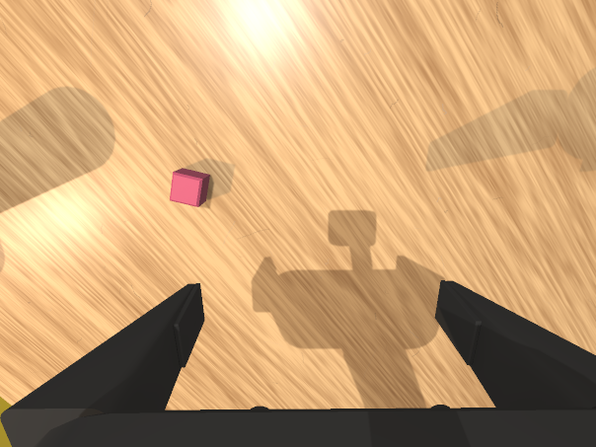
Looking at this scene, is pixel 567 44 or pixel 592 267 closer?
pixel 567 44

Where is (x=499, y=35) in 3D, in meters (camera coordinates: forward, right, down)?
(0.203, 0.130, -0.121)

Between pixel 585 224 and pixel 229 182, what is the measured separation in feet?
0.89

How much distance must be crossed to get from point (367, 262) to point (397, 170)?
0.08m

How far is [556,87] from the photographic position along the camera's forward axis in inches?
8.35

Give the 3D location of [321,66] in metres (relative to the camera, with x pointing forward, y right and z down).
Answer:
(0.210, 0.015, -0.106)

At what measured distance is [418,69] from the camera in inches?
8.26

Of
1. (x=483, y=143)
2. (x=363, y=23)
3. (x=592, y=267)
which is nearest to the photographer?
(x=363, y=23)

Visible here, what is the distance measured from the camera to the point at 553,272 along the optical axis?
25.5 cm

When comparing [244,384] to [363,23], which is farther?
[244,384]

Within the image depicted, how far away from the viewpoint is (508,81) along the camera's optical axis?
0.21m

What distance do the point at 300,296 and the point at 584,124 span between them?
24.0 cm

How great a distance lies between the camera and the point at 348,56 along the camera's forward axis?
20.8 centimetres

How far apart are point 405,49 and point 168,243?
0.737ft

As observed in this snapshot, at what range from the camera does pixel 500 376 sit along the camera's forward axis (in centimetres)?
9.4

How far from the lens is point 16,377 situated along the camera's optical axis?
30.2 centimetres

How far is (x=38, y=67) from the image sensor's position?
213 millimetres
